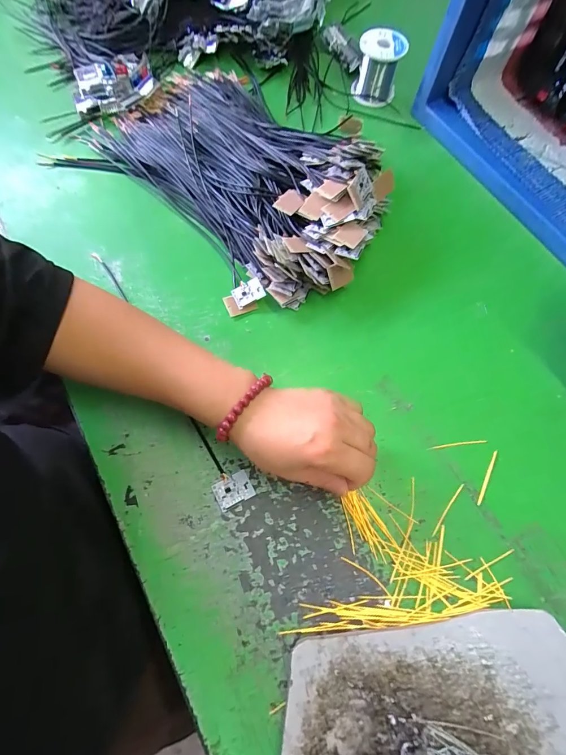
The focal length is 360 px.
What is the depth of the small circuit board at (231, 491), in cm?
31.5
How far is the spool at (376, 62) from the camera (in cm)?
49.8
